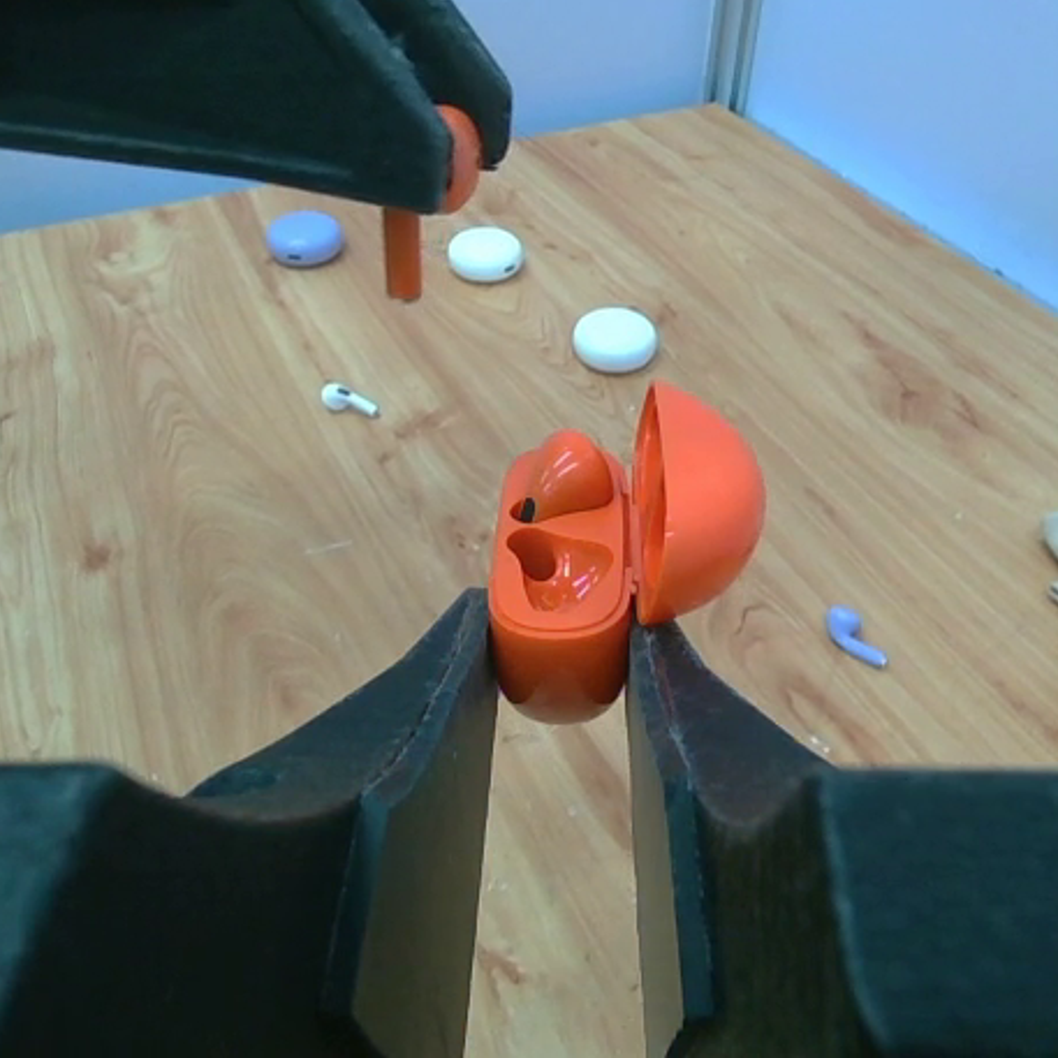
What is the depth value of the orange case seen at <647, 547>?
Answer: about 127 millimeters
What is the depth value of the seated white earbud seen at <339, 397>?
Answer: about 491 millimeters
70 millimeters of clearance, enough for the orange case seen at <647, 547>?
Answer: yes
